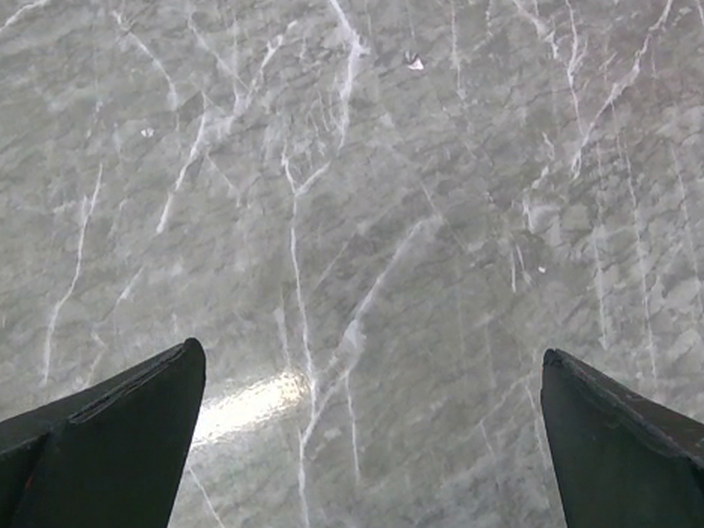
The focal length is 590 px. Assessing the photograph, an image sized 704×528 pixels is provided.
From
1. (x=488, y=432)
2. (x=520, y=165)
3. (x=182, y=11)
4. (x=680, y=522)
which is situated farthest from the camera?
(x=182, y=11)

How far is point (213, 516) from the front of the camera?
1.010 feet

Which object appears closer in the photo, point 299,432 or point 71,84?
point 299,432

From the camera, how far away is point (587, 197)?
365 millimetres

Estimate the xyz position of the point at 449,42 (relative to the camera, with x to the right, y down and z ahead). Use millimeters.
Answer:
(66, -149, 398)

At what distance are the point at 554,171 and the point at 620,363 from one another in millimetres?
127

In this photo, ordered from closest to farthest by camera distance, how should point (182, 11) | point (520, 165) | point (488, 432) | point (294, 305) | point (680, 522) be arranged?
point (680, 522) < point (488, 432) < point (294, 305) < point (520, 165) < point (182, 11)

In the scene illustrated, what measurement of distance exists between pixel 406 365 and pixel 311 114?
0.169 meters

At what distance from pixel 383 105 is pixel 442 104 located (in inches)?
1.51

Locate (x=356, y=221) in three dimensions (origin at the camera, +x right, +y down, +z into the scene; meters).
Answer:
(0.003, -0.026, 0.359)

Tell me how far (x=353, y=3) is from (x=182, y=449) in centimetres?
35.0

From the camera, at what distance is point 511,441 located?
1.048 feet

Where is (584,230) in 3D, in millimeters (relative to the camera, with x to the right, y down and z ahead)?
(145, -21, 358)

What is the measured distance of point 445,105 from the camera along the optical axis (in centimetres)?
38.3

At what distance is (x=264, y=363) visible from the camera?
0.332 m

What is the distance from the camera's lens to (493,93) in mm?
386

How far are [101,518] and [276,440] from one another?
22.6 cm

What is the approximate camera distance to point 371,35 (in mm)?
399

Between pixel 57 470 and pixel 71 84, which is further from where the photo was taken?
pixel 71 84

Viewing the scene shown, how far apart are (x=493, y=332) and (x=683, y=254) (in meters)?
0.135

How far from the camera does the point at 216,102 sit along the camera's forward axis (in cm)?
38.2

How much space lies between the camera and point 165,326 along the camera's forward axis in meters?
0.339

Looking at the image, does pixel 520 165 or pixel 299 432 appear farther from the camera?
pixel 520 165
